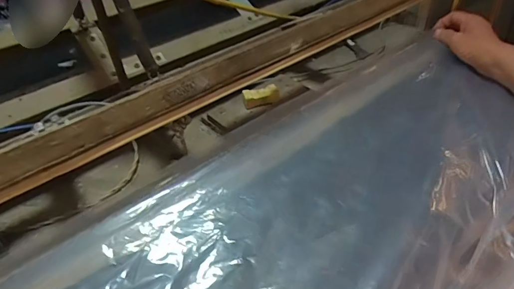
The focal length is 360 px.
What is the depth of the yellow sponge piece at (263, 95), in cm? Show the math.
Edge pixels: (243, 100), (279, 92)
Real span ≈ 5.2 cm
Apparent span = sqrt((279 - 243)^2 + (100 - 92)^2) = 37 px
Depth = focal length * real span / apparent span = 360 * 5.2 / 37 = 50.6 cm
